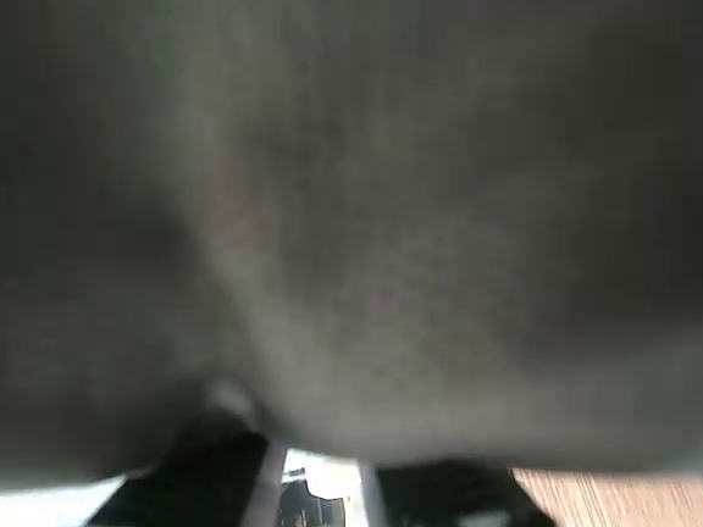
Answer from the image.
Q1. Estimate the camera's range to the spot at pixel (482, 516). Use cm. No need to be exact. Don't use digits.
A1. Eight centimetres

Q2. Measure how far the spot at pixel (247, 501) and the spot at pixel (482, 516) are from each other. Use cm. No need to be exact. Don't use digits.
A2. Four centimetres

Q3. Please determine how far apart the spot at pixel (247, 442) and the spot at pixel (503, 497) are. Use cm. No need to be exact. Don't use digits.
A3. Four centimetres

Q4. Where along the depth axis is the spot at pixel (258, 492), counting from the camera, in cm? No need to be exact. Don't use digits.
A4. Nine centimetres

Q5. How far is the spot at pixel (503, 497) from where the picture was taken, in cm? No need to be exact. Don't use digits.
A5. Eight centimetres

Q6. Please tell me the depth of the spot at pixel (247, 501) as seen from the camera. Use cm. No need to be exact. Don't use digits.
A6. Eight centimetres

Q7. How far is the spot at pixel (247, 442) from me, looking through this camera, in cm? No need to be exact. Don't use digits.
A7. Ten centimetres

